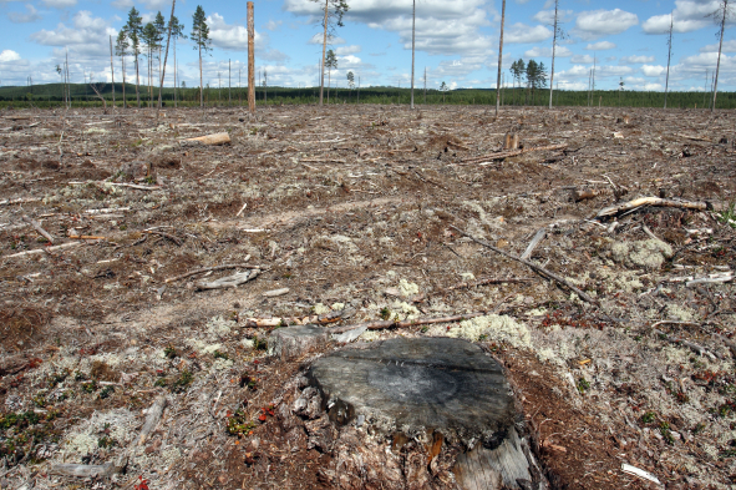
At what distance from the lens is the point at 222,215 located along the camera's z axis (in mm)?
10953

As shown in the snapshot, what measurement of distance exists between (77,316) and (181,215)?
4289 millimetres

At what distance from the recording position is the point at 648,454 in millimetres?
4147

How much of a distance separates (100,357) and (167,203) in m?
6.26

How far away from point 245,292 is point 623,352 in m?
5.31

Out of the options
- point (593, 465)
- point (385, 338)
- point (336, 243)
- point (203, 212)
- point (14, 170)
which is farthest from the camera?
point (14, 170)

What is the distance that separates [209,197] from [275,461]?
8810 millimetres

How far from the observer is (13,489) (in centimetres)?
402

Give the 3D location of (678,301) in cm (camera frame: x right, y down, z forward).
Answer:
(441, 80, 642)

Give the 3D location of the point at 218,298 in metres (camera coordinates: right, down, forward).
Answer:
(-2.16, 0.77, 7.36)

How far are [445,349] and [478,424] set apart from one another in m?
1.09

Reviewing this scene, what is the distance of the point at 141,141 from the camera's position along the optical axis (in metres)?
19.5

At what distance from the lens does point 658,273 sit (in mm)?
7269

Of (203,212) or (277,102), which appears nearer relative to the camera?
(203,212)

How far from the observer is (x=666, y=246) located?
7817 mm

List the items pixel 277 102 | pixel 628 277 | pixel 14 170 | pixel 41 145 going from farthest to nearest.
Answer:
pixel 277 102
pixel 41 145
pixel 14 170
pixel 628 277

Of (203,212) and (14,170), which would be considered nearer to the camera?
(203,212)

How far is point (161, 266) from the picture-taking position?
848 cm

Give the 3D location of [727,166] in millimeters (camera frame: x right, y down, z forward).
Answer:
(11317, -2461, 13839)

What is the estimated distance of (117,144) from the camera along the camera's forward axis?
19.7 meters

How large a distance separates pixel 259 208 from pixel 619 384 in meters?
8.60

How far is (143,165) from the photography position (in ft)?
45.0

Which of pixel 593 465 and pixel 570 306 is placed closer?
pixel 593 465
